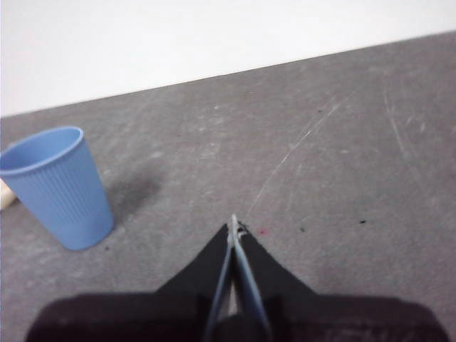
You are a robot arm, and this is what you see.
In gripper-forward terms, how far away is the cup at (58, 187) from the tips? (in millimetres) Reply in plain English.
Looking down the gripper's axis, the fingertips are behind the cup at (58, 187) by 142 millimetres.
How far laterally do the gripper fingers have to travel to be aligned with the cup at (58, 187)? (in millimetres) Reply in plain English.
With respect to the gripper tips, the lateral displacement of the cup at (58, 187) is 152 millimetres to the left.
